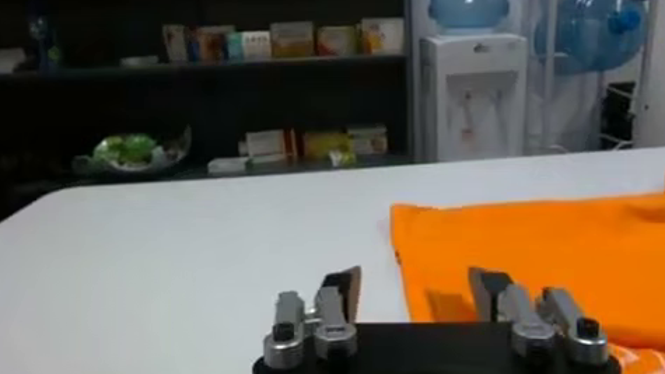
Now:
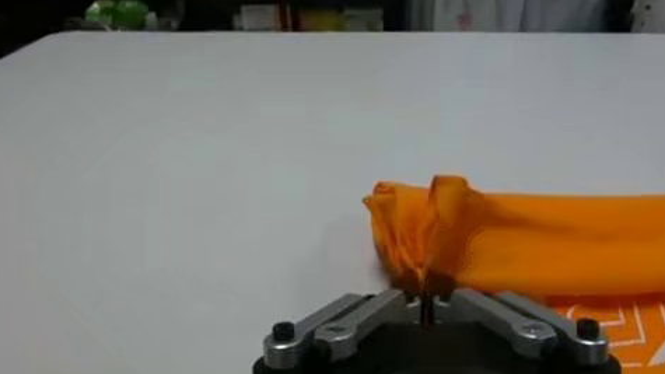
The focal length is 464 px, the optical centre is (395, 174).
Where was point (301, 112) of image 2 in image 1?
[320, 276]
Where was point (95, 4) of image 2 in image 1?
[104, 142]
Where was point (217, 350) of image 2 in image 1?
out of view
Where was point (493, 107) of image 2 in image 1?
hidden
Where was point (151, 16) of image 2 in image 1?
[158, 150]
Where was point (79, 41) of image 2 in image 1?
[77, 198]
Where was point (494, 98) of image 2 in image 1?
hidden
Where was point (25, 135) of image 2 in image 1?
out of view
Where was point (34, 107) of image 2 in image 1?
[14, 289]
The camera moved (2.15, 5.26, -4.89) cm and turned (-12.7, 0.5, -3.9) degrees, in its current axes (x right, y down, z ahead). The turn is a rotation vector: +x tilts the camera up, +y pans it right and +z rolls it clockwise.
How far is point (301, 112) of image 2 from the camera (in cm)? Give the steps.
Match in image 1: (320, 276)
Lens distortion: small
With the camera's turn undone = (320, 276) rotated by (12.7, -0.5, 3.9) degrees = (314, 166)
Disparity in y = 166 - 112 = 54 px
Pixels from centre = 166 - 174 = -8 px
Depth = (focal length * move down - pixels from centre * move ahead) / disparity = (464 * 5.26 - (-8) * (-4.89)) / 54 = (2440.64 - 39.12) / 54 = 2401.52 / 54 = 44.5 cm
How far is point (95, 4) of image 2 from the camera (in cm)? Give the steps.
Match in image 1: (104, 142)
Lens distortion: small
With the camera's turn undone = (104, 142) rotated by (12.7, -0.5, 3.9) degrees = (91, 13)
Disparity in y = 13 - 4 = 9 px, too small to triangulate
Depth by eye ≈ 151.3 cm
